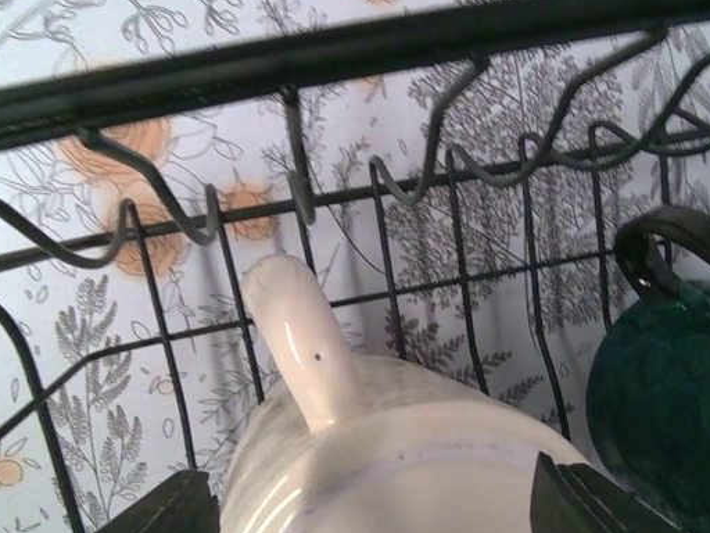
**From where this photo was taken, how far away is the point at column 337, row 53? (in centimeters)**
7 cm

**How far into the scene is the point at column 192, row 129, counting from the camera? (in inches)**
8 in

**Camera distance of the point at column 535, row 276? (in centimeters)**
21 cm

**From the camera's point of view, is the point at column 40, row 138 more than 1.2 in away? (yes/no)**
yes

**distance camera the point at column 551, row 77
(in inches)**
9 in

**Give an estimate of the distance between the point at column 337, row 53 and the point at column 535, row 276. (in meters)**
0.16 m

